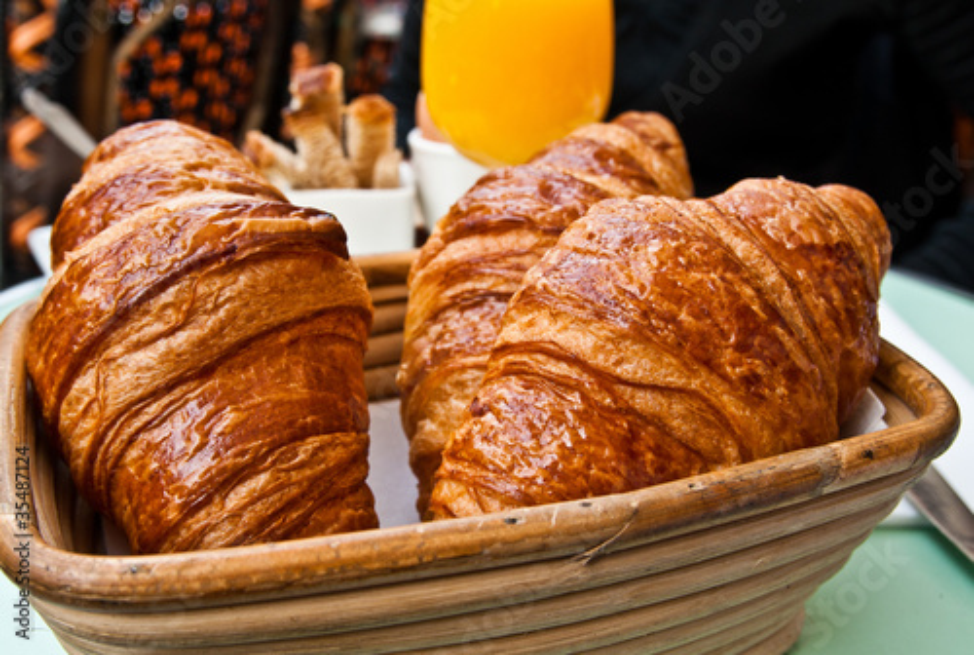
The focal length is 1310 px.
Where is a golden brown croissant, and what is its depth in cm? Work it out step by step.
Pixel: (673, 347)
Opposite edges: (439, 472), (887, 234)
Size in the image = sqrt((887 - 439)**2 + (472 - 234)**2) = 507 px
Actual size ~ 14.1 cm
Depth = focal length * actual size / size in the image = 1310 * 14.1 / 507 = 36.4 cm
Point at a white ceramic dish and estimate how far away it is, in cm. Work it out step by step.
Pixel: (369, 213)
Opposite edges: (281, 190), (417, 223)
Size in the image = sqrt((417 - 281)**2 + (223 - 190)**2) = 140 px
Actual size ~ 5.8 cm
Depth = focal length * actual size / size in the image = 1310 * 5.8 / 140 = 54.3 cm
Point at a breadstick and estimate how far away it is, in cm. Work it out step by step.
Pixel: (369, 135)
Opposite edges: (363, 188), (374, 94)
Size in the image = sqrt((374 - 363)**2 + (188 - 94)**2) = 95 px
Actual size ~ 3.9 cm
Depth = focal length * actual size / size in the image = 1310 * 3.9 / 95 = 53.8 cm
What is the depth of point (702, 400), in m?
0.363
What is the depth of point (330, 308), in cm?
39.0
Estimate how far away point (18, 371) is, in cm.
38.5
